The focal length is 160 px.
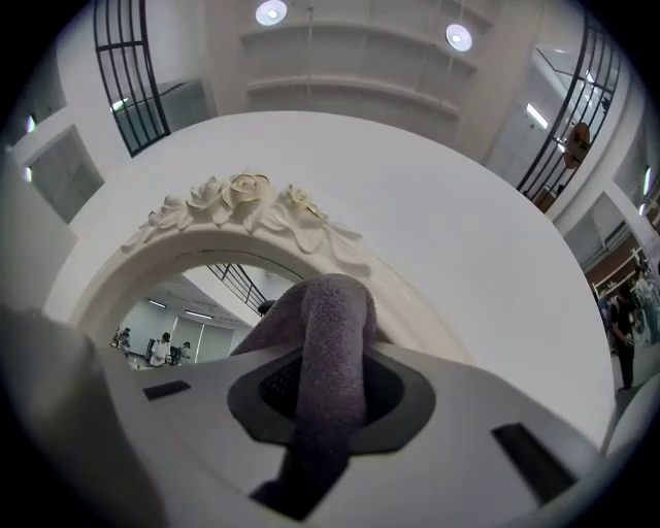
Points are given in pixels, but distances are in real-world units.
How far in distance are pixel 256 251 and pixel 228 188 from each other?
0.073 m

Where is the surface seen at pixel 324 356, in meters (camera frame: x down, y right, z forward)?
(0.049, -0.005, 0.073)

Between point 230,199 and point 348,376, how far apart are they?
175 mm

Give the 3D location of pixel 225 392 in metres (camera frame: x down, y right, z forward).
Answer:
(0.047, -0.039, 0.040)

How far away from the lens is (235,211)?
0.131 meters

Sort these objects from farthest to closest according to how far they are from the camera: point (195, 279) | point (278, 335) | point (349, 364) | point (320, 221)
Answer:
point (195, 279) > point (320, 221) > point (278, 335) > point (349, 364)

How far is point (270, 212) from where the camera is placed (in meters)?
0.131

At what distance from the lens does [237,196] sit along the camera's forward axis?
131mm

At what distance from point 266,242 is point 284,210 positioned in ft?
0.104

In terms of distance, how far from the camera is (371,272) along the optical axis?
11.0 cm

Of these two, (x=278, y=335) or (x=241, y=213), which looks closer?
(x=278, y=335)

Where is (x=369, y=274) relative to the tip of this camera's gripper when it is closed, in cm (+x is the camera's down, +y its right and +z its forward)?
(-4.4, 3.3, 0.3)

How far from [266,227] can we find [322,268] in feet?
0.207

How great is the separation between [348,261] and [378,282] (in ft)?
0.088

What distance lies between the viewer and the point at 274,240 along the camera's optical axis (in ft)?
0.413

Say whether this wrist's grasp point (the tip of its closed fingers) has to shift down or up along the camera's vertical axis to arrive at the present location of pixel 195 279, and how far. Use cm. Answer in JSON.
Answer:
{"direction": "down", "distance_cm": 26.5}

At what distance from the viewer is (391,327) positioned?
91 mm

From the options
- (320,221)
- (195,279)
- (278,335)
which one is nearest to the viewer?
(278,335)

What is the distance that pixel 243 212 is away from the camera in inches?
5.19

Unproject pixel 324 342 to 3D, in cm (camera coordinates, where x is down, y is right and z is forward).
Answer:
(4.2, -0.5, 7.6)

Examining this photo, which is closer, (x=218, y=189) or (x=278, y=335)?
(x=278, y=335)

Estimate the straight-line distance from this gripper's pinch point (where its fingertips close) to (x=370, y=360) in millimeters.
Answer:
43

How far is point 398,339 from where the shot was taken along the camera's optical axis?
8.7cm

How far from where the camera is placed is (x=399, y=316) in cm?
9.5

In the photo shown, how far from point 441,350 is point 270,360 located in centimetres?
10.4

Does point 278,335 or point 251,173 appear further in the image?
point 251,173

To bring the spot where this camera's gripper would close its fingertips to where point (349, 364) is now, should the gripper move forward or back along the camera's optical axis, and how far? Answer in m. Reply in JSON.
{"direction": "back", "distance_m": 0.036}
